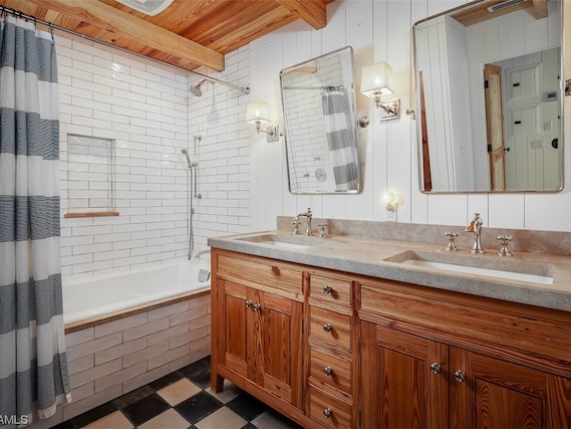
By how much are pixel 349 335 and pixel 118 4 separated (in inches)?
100

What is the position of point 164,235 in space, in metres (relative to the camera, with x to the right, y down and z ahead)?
(-1.24, 0.21, 3.18)

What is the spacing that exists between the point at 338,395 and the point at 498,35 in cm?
180

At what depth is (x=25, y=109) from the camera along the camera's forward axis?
1.60 meters

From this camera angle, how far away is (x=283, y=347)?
1.58 m

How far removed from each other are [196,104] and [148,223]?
1294 mm

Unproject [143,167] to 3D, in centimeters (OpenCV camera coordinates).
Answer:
(-137, -45, 300)

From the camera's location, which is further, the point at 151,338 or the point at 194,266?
the point at 194,266

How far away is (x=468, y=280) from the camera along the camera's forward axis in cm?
102

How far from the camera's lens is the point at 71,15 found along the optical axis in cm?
197

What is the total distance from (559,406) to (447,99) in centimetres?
136

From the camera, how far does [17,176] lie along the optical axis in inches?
61.4

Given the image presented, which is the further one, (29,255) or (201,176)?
(201,176)

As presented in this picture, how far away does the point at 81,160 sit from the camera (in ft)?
8.64

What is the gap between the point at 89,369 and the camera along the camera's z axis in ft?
5.92

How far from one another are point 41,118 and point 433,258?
213 centimetres

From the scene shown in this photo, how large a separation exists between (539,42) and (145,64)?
301 cm

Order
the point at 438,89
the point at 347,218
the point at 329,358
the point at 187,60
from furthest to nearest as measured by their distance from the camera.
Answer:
1. the point at 187,60
2. the point at 347,218
3. the point at 438,89
4. the point at 329,358

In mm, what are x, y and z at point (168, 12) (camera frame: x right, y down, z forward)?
(-855, -1468, 2268)

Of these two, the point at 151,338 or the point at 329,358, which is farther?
the point at 151,338

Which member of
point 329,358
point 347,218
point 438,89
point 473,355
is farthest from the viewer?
point 347,218

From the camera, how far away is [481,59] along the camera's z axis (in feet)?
5.00

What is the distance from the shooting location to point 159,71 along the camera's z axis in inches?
122
